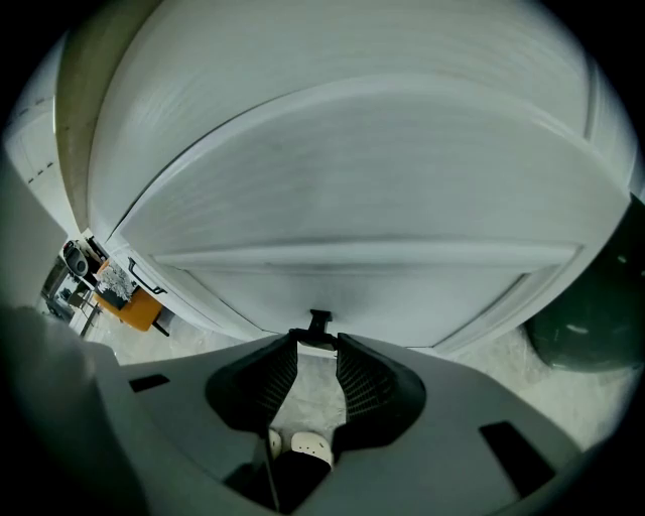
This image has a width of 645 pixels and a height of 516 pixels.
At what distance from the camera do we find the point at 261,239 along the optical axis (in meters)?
0.080

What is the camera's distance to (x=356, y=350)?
8.3cm

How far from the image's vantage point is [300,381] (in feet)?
1.572

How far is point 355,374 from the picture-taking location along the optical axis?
0.270 feet

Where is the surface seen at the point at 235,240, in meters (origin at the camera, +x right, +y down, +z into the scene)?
(-0.053, -0.011, 0.085)

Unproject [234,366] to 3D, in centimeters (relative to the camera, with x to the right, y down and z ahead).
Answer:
(-4.1, 5.1, 5.7)

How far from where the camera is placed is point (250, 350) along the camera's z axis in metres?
0.073

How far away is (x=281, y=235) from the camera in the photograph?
2.98 inches

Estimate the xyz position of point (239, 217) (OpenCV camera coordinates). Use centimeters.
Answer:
(-4.4, -2.2, 7.3)

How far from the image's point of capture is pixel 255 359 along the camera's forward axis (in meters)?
0.066

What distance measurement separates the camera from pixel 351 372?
0.286 ft

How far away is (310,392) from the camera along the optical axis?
44.3cm
